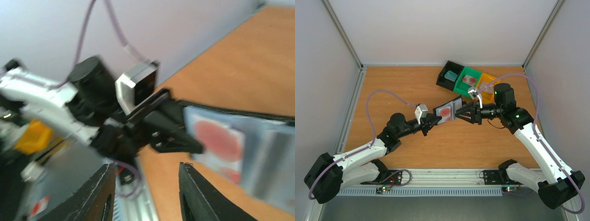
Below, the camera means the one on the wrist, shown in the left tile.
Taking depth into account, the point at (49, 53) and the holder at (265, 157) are 71cm apart.
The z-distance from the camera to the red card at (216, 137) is 18cm.
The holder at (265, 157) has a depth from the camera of 16cm.
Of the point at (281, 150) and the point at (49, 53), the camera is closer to the point at (281, 150).
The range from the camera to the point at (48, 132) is 87cm.
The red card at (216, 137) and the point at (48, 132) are 87cm apart.
